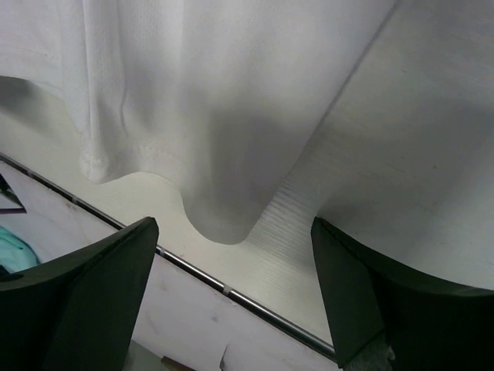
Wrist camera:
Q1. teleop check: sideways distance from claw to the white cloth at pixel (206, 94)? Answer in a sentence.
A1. Measured left/right from the fingertips, the white cloth at pixel (206, 94) sits 1.0 cm to the left.

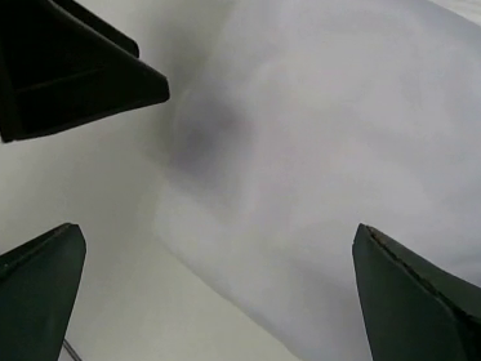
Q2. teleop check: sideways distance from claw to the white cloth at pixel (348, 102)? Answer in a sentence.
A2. Measured left/right from the fingertips, the white cloth at pixel (348, 102) sits 7.4 cm to the right.

